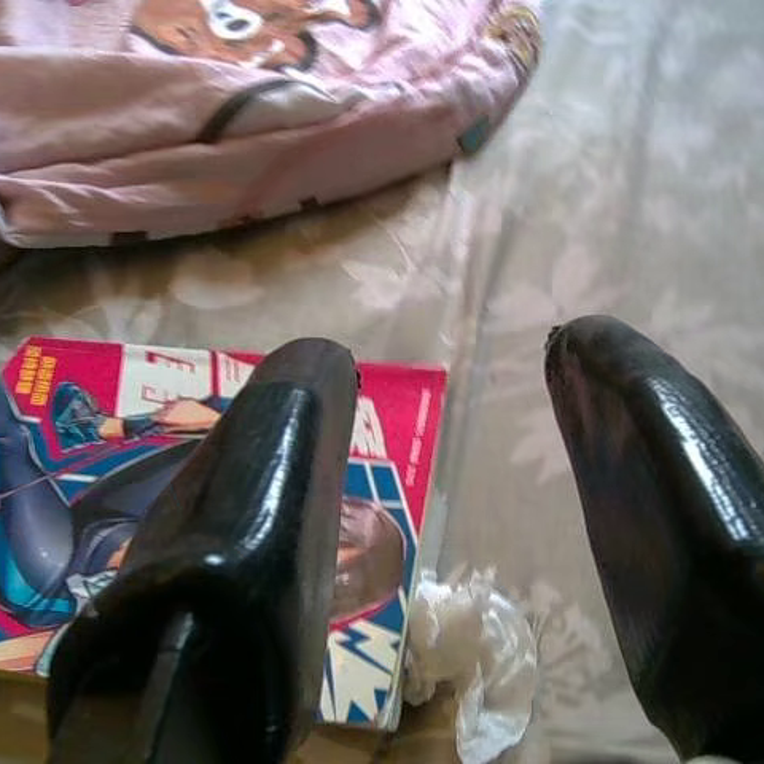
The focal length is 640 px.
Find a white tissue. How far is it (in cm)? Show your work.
Pixel: (470, 637)
Endpoints: (406, 666), (535, 666)
Size in pixels = 535 - 406 = 129 px
True size ≈ 4.3 cm
Depth = focal length * true size / size in pixels = 640 * 4.3 / 129 = 21.3 cm
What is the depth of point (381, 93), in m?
0.37
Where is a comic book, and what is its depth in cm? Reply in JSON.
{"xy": [102, 420], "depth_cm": 27.9}
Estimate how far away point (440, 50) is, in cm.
45.5
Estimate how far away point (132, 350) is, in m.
0.31
